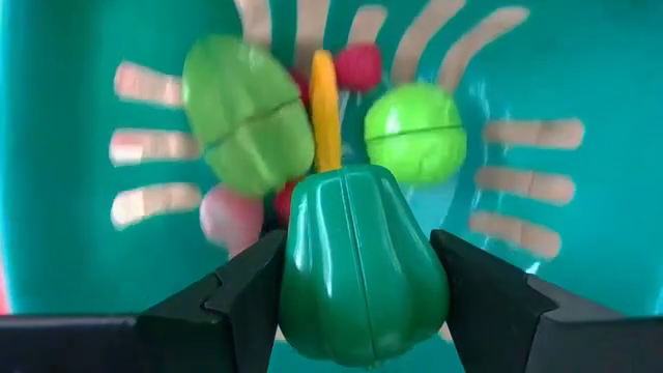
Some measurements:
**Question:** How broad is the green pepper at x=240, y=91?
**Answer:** Maybe 5.1 cm.

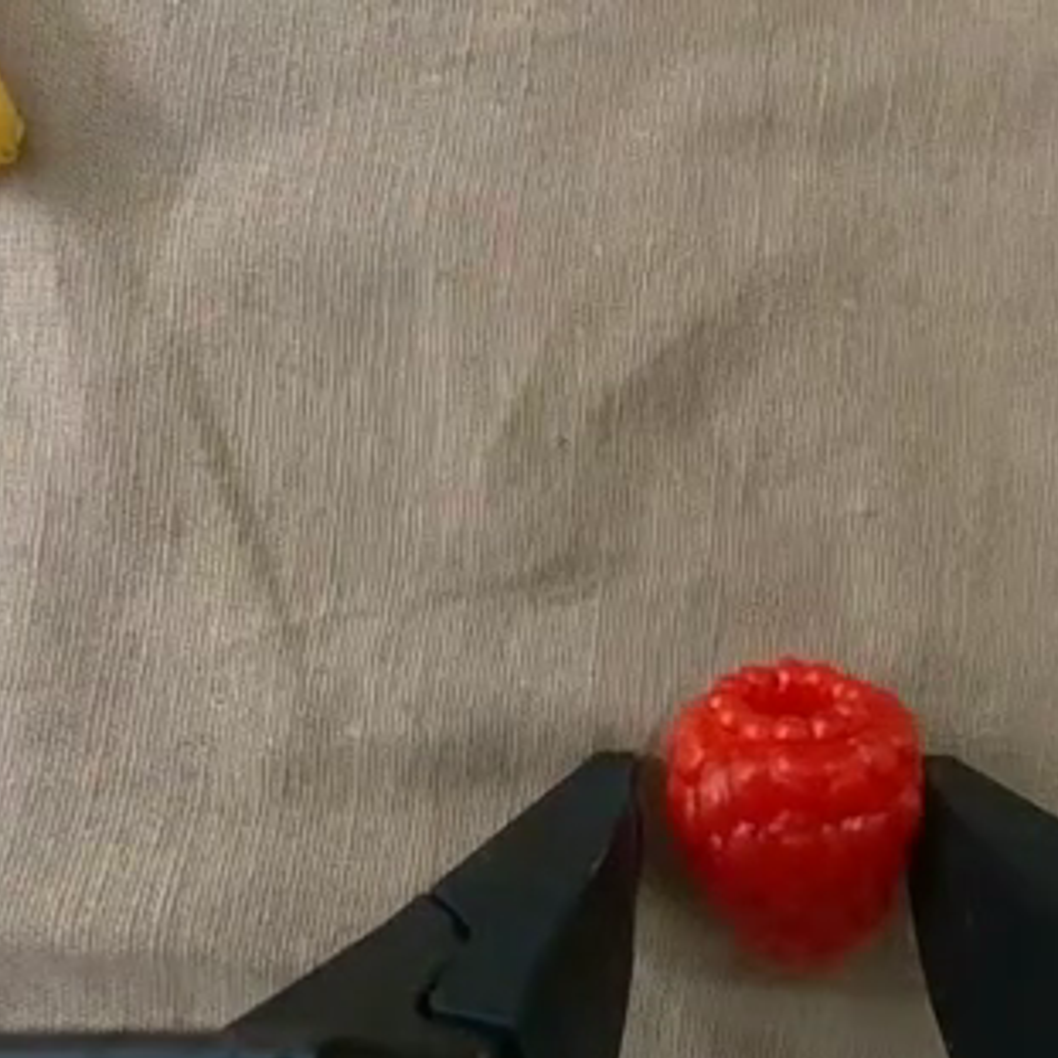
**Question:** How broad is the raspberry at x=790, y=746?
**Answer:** Maybe 2.2 cm.

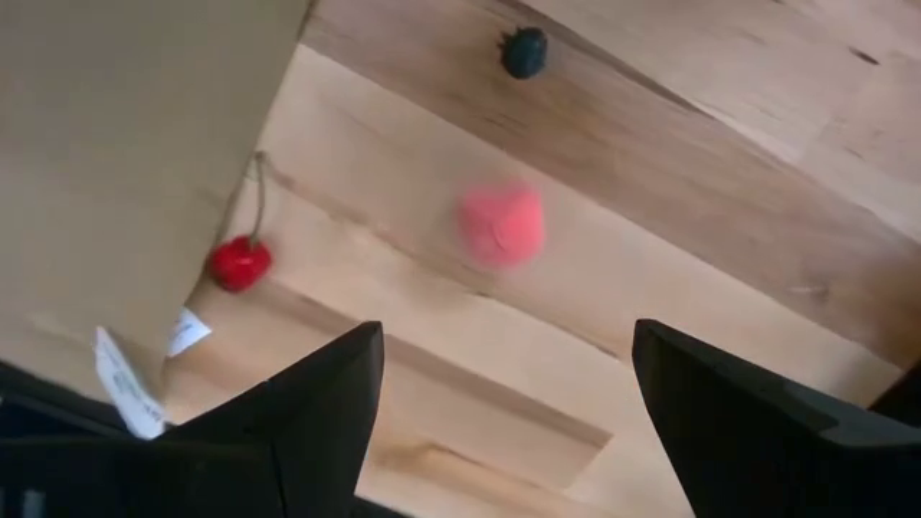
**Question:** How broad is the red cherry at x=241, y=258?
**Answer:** Maybe 2.1 cm.

